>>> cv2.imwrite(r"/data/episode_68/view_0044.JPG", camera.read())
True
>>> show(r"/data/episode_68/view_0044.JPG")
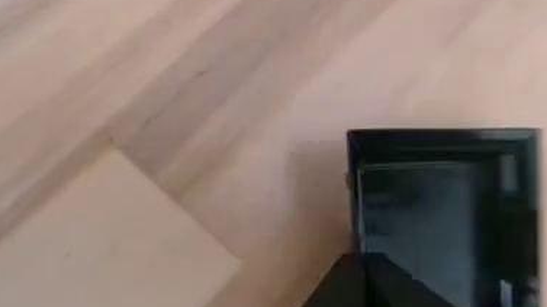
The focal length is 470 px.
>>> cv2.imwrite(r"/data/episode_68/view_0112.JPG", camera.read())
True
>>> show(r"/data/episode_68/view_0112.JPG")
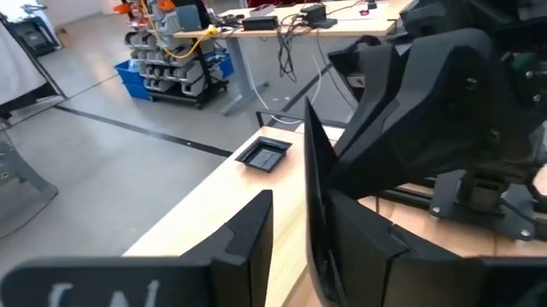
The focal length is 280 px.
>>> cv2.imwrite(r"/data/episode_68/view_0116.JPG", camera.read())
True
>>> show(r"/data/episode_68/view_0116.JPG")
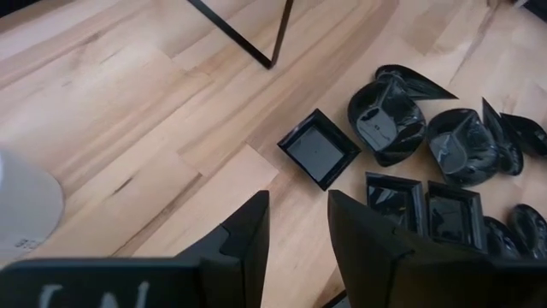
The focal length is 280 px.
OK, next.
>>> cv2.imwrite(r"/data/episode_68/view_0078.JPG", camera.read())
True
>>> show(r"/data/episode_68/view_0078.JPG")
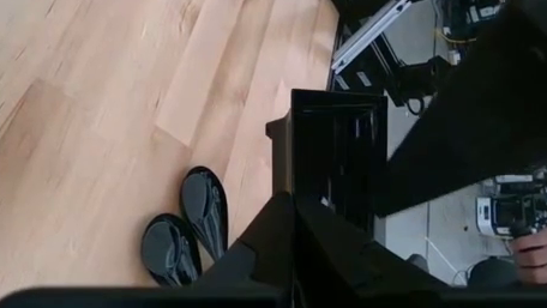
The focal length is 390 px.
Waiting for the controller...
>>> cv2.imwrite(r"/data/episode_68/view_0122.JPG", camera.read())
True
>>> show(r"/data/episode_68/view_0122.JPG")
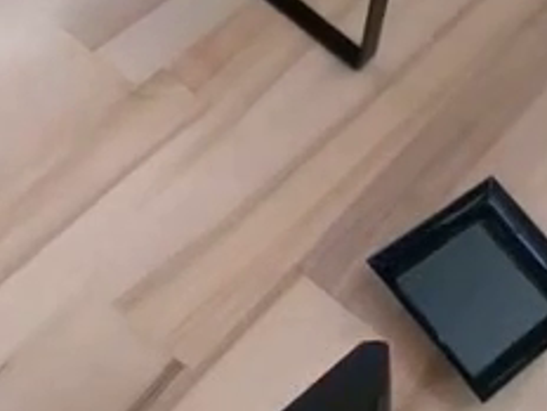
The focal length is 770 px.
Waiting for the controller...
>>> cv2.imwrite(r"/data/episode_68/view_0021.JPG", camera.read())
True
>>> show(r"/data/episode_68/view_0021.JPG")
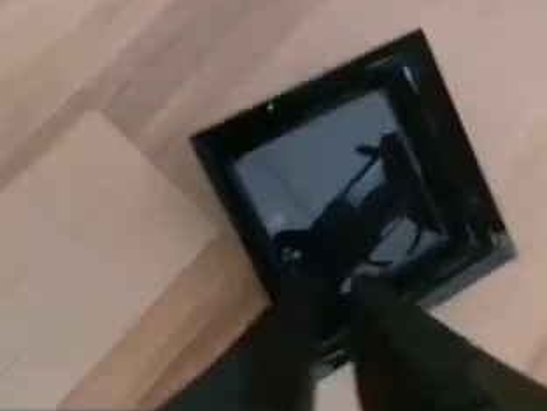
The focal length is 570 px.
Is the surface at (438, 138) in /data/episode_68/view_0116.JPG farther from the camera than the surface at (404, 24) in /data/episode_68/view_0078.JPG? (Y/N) N
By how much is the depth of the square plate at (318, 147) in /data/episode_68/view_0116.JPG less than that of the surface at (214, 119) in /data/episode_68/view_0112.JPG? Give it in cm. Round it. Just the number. 235
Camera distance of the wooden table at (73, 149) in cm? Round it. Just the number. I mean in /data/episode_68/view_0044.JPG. 11
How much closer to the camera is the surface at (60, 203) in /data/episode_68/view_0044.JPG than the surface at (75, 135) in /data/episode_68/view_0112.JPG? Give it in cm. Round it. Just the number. 282
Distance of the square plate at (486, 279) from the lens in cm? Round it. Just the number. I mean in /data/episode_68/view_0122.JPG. 27
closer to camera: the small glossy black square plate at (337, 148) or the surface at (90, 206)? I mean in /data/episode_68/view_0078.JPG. small glossy black square plate at (337, 148)
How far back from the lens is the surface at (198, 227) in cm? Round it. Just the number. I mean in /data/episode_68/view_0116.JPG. 23
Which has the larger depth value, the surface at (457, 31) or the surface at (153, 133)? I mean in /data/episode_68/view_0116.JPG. surface at (457, 31)
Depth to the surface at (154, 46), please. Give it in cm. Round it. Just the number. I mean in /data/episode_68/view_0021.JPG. 13
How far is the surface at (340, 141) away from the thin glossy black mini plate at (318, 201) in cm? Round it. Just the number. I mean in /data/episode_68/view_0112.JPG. 4
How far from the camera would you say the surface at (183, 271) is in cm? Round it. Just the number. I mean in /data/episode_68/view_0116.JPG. 3
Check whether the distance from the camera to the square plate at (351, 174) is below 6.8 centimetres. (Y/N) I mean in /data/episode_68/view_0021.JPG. N
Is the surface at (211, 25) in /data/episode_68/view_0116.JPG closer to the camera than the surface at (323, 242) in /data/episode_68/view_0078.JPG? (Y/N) N
